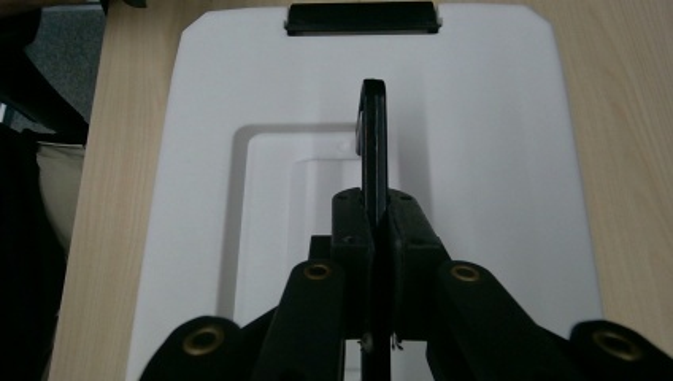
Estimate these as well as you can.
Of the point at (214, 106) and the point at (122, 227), the point at (214, 106) is higher.
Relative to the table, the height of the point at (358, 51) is 14.9 centimetres.
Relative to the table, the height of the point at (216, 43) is 14.9 centimetres.
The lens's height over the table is 29.4 centimetres.
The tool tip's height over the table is 18.3 centimetres.
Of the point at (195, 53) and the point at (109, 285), the point at (109, 285) is lower.
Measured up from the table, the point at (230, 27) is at 14.9 centimetres.
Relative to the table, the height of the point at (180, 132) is 14.7 centimetres.
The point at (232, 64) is 14.9 centimetres above the table.
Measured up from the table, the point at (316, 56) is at 14.9 centimetres.
